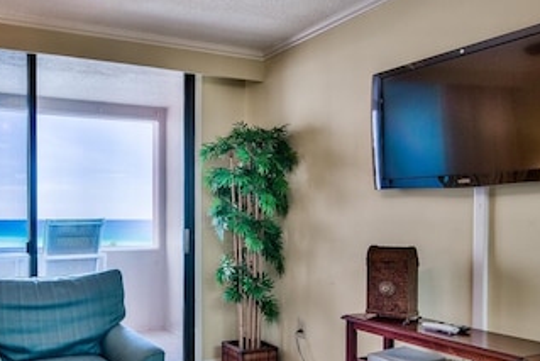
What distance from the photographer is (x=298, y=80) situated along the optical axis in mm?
3875

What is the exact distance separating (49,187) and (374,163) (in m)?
2.24

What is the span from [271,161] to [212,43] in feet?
3.30

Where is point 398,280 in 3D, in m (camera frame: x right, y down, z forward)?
(0.60, 0.50, 2.68)

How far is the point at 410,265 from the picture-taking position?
2.66m

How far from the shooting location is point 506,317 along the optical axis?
2.55 m

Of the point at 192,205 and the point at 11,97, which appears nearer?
the point at 11,97

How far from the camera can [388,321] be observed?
262cm

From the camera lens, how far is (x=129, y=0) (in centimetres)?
306

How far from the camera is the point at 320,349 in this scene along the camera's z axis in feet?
11.6

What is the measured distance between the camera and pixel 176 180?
14.0ft

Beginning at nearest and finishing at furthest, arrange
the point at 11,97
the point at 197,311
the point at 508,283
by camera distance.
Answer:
the point at 508,283 → the point at 11,97 → the point at 197,311

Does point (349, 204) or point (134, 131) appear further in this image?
point (134, 131)

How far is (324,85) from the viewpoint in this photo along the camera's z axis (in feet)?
12.0

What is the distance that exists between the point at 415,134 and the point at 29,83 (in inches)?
96.5

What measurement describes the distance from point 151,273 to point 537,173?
3102 mm

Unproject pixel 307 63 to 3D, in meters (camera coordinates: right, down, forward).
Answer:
(0.22, -0.78, 3.81)

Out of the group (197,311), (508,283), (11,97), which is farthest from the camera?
(197,311)

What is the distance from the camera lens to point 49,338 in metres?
2.55

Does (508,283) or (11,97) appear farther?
(11,97)

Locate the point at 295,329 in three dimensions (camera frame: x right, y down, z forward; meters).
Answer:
(0.17, 1.08, 3.76)

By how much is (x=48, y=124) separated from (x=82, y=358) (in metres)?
1.86

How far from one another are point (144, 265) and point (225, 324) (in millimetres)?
933
